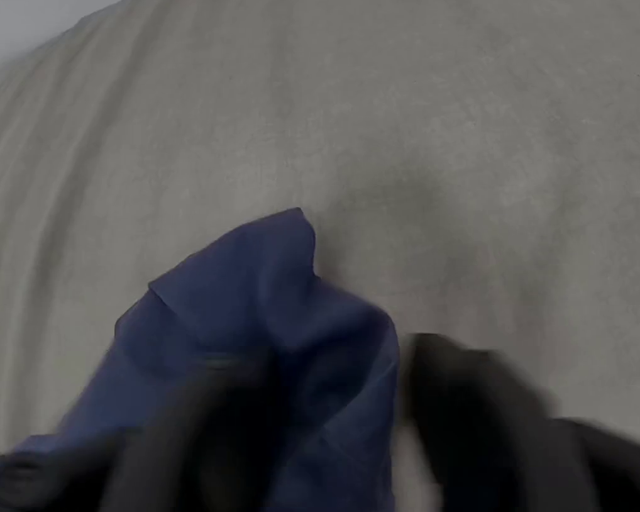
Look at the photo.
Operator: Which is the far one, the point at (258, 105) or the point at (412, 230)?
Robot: the point at (258, 105)
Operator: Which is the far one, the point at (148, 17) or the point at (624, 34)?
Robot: the point at (148, 17)
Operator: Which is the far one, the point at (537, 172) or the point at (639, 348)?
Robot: the point at (537, 172)
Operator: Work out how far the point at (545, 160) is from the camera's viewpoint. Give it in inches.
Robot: 4.9 inches
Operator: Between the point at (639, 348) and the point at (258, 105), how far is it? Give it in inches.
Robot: 8.1 inches
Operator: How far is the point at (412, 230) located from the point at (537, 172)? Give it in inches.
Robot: 2.3 inches
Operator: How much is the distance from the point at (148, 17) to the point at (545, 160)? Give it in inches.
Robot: 16.6 inches
